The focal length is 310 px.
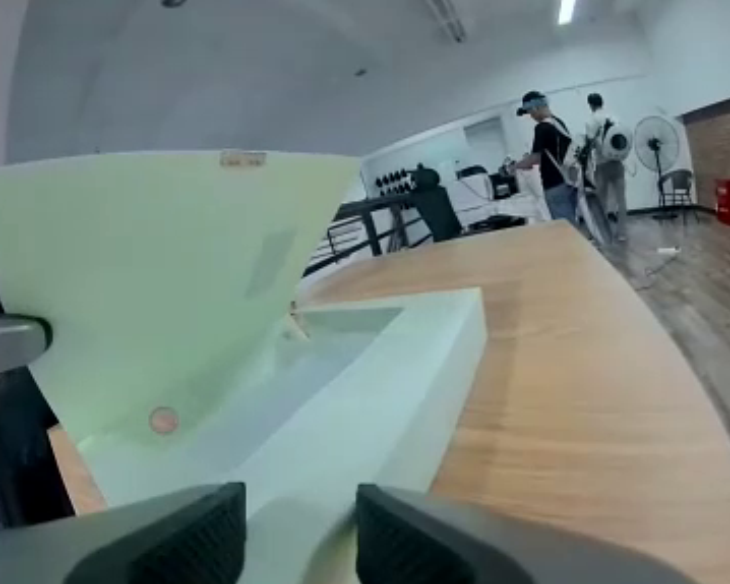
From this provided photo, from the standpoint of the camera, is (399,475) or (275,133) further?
(275,133)

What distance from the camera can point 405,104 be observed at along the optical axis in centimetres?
515.9

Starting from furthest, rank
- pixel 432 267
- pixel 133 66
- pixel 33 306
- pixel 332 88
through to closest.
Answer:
pixel 332 88 → pixel 133 66 → pixel 432 267 → pixel 33 306

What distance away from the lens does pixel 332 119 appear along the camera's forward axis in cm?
560.5

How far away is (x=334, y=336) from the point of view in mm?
373

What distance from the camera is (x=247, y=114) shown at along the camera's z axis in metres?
4.578

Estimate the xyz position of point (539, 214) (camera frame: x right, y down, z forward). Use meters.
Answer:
(1.278, -0.572, 2.186)

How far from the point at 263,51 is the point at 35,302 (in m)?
4.676

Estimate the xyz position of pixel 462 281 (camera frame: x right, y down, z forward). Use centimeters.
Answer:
(17.7, -2.0, 56.5)

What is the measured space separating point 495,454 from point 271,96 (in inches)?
220.39

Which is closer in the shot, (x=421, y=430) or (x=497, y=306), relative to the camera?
(x=421, y=430)

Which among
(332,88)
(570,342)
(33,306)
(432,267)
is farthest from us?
(332,88)

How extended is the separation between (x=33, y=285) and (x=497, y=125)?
256.15 inches

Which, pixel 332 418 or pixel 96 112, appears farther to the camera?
pixel 96 112

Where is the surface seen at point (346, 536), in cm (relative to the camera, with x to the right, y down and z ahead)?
(-0.3, 9.7, 10.2)

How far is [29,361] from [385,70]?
6247 millimetres

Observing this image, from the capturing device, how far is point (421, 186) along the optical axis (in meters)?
2.193

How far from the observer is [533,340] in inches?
11.51

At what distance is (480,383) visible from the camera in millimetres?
250

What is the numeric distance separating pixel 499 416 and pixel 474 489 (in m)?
0.067

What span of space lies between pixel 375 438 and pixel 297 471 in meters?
0.040

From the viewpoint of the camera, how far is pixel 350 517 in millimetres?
104

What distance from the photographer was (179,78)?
3004mm
